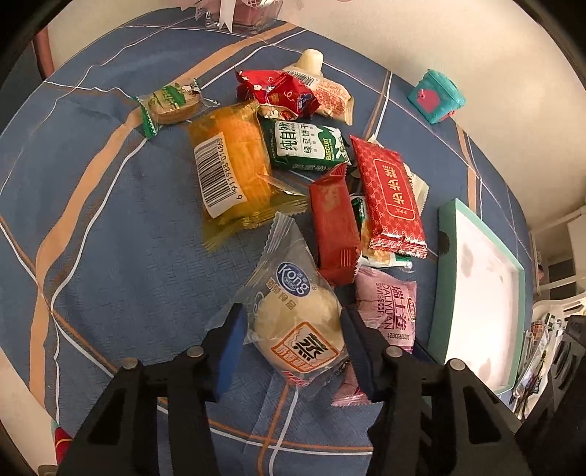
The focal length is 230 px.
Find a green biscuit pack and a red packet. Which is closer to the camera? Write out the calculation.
Green biscuit pack: at (296, 146), depth ≈ 16.6 cm
Red packet: at (334, 222), depth ≈ 12.7 cm
Depths: 12.7 < 16.6
Answer: red packet
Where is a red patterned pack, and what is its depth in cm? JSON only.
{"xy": [397, 230], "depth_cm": 15.5}
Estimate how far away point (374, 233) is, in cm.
15.2
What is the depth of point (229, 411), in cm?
12.4
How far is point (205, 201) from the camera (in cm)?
12.6
